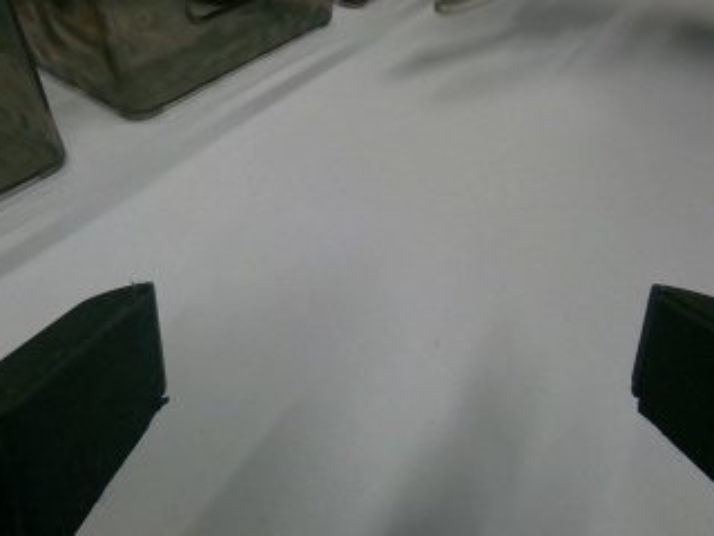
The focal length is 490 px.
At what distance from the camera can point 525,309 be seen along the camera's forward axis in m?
0.167

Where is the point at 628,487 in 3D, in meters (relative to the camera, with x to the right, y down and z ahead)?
(0.074, 0.060, 0.132)

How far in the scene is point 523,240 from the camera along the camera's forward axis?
19.0 cm

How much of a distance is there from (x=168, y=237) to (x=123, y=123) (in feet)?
0.234

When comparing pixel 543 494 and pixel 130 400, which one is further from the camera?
pixel 543 494

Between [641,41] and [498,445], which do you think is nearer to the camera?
[498,445]

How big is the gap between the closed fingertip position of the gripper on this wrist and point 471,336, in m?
0.054

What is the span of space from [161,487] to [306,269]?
7.9 cm

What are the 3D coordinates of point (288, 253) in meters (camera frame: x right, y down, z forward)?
(-0.024, -0.005, 0.170)

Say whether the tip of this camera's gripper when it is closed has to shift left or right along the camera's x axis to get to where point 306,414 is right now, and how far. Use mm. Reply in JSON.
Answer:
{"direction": "left", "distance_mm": 23}

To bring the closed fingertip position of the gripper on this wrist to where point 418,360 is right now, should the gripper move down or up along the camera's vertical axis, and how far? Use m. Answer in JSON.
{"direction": "down", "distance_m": 0.021}

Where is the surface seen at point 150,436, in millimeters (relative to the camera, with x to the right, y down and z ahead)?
(-53, 43, 124)

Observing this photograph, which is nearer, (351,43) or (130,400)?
(130,400)

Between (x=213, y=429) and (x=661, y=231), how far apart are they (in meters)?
0.193

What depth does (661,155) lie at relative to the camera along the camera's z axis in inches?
9.56

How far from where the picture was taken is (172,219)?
17.3cm

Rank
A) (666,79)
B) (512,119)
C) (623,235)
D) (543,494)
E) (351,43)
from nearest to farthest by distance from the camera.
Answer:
(543,494) < (623,235) < (512,119) < (351,43) < (666,79)

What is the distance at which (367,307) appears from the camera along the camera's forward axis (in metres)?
0.160

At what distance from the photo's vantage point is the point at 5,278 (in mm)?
149

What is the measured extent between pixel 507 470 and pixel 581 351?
0.168ft

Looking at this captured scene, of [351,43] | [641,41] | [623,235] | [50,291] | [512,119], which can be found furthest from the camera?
[641,41]

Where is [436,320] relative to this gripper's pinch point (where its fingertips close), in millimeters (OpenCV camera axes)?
(17, 10, 46)

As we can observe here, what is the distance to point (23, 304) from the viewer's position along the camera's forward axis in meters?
0.144

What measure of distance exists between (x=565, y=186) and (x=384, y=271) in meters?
0.102

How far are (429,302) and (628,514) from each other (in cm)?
8.0

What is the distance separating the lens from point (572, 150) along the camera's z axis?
9.24 inches

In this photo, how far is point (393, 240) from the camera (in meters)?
0.181
